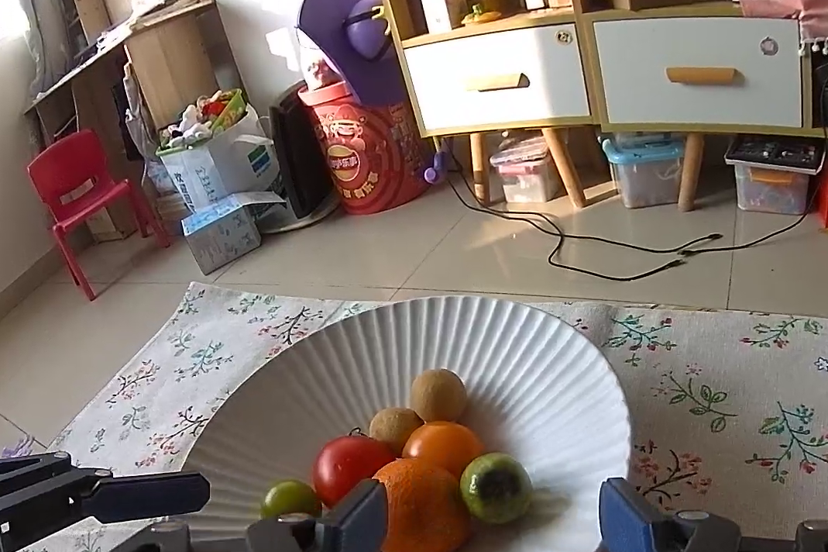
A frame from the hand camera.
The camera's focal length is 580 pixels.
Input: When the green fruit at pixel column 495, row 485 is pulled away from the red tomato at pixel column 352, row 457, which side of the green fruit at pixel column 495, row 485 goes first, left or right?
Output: Right
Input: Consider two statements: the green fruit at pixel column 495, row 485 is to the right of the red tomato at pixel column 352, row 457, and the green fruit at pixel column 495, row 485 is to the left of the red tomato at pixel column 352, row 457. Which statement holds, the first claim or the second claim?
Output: The first claim
